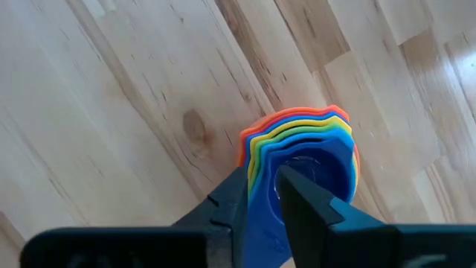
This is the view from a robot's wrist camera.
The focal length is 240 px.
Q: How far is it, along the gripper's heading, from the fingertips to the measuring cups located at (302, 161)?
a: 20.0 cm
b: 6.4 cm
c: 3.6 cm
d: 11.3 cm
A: c: 3.6 cm
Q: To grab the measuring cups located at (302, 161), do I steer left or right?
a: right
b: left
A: a: right
